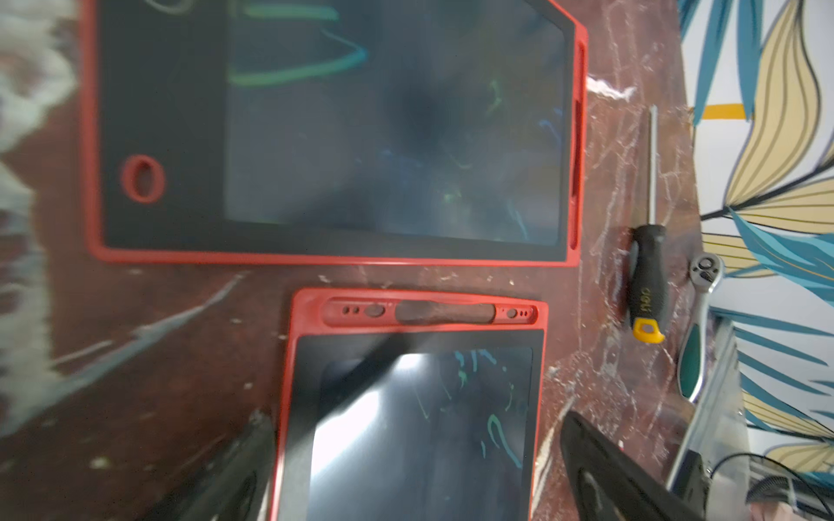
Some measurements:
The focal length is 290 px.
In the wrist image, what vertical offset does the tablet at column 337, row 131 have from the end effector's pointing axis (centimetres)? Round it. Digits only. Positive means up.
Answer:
+8
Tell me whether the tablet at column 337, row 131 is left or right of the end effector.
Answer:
left
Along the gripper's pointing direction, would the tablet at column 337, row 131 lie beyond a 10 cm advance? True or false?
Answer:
false
